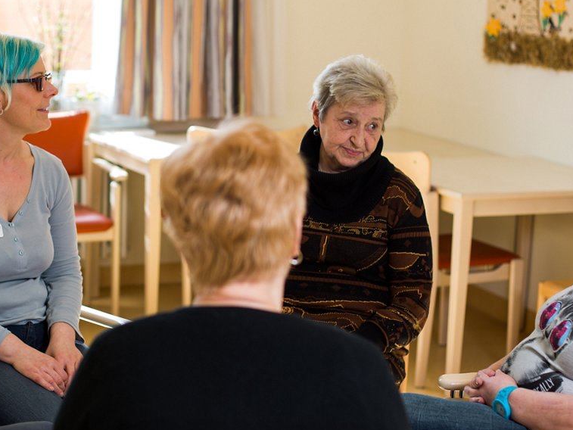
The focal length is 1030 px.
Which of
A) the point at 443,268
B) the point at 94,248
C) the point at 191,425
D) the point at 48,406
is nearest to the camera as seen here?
the point at 191,425

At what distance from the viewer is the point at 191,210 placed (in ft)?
4.18

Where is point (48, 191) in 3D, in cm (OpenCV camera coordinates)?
(-57, -6, 243)

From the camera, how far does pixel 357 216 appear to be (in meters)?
2.39

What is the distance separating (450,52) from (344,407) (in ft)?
13.1

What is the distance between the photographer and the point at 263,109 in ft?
16.7

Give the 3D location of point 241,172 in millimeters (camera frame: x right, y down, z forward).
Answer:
(-55, -53, 1269)

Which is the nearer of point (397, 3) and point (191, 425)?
point (191, 425)

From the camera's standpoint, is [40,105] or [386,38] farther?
[386,38]

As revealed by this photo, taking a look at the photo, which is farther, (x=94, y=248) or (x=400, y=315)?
(x=94, y=248)

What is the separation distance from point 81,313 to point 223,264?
1.19m

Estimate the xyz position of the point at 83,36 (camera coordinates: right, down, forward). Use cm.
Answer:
(-100, -88, 503)

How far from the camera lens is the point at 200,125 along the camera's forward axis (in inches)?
204

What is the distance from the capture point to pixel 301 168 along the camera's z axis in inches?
52.0

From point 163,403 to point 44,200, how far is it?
1296 mm

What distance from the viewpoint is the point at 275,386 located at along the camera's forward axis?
48.1 inches

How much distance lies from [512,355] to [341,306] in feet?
1.43

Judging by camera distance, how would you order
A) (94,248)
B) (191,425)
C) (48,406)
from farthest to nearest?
(94,248) → (48,406) → (191,425)

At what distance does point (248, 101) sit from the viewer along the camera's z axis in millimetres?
5080

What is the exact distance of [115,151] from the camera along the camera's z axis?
14.9ft

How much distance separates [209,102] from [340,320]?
280cm

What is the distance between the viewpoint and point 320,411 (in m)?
1.23

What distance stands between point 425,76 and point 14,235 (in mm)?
3327
